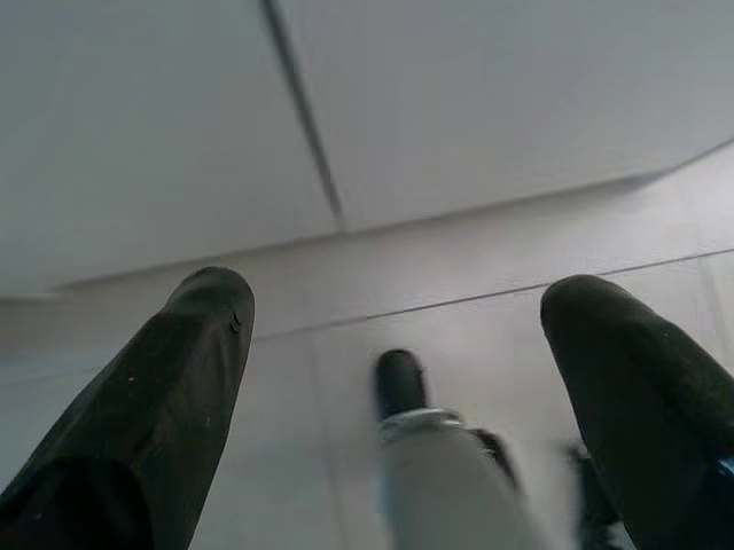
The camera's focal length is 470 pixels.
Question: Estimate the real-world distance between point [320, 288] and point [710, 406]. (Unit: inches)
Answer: The actual distance between point [320, 288] and point [710, 406] is close to 23.8 inches.

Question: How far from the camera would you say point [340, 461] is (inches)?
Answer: Point [340, 461] lies at roughly 25.0 inches from the camera.

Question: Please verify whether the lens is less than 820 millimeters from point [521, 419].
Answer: Yes.

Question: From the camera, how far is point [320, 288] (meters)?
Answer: In camera coordinates, point [320, 288] has a depth of 0.653 meters.

